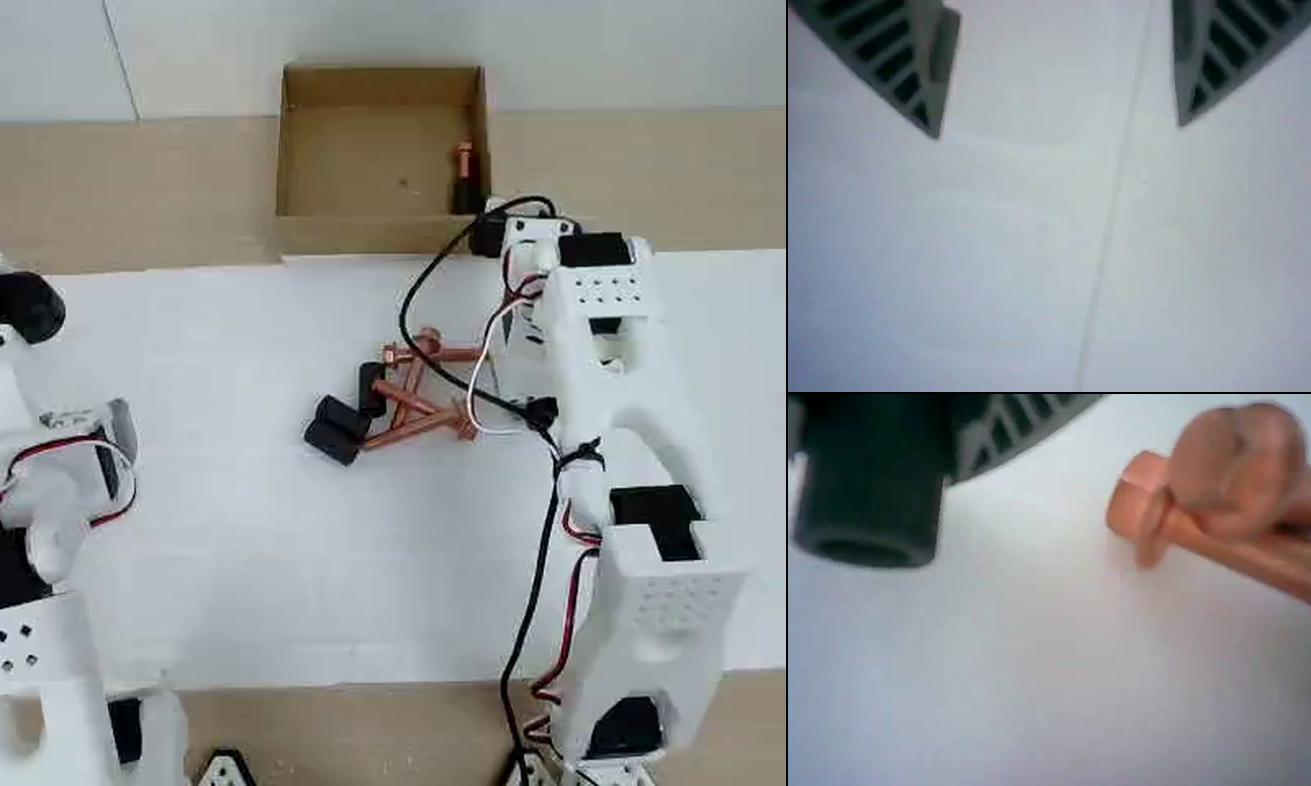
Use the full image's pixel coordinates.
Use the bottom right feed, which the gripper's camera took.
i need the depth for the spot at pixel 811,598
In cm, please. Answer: 16.4 centimeters
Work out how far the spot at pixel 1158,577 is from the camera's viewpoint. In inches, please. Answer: 5.9 inches
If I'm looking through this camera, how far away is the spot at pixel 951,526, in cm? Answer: 14.5 centimeters
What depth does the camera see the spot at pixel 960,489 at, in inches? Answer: 5.5 inches
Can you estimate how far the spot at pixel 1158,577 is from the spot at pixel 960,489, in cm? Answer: 8.5 centimeters
